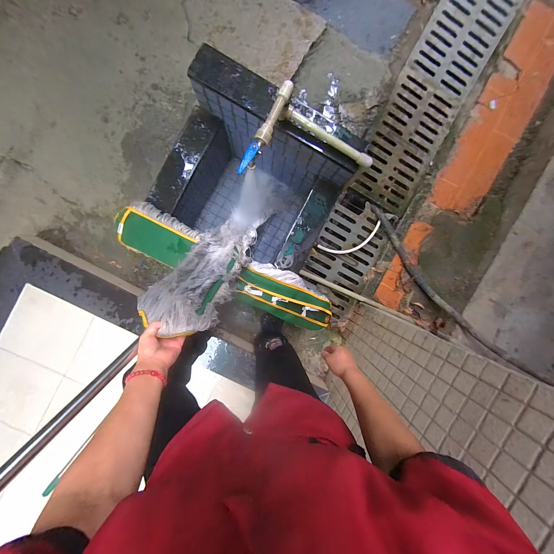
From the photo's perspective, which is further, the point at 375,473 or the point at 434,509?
the point at 375,473

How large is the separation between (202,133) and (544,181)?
5.442 feet

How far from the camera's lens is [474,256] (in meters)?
1.33

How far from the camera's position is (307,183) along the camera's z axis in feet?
3.36

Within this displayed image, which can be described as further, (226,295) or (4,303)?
(4,303)

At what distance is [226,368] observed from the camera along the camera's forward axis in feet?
3.49

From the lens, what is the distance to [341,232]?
128.4cm

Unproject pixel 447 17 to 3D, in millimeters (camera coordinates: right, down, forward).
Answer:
(870, -1327, 1193)

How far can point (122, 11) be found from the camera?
111.3 cm

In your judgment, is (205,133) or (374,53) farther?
(374,53)

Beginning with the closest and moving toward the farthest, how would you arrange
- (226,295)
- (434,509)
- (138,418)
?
1. (434,509)
2. (138,418)
3. (226,295)

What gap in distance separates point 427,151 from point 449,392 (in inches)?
49.07

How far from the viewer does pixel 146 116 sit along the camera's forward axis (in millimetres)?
1115

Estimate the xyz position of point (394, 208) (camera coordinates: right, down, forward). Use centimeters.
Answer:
(63.8, -37.2, 127.4)

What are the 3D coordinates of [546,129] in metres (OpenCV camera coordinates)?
(1.386, -0.757, 1.200)

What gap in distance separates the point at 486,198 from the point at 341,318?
1.00 m

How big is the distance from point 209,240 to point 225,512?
73.5 cm

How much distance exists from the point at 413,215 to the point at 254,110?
985 millimetres

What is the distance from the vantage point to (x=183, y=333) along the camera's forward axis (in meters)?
0.52

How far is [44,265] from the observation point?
979mm

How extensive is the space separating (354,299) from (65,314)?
1.37 metres

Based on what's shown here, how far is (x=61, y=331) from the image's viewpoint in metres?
1.01

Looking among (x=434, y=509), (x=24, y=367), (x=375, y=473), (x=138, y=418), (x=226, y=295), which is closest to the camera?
(x=434, y=509)
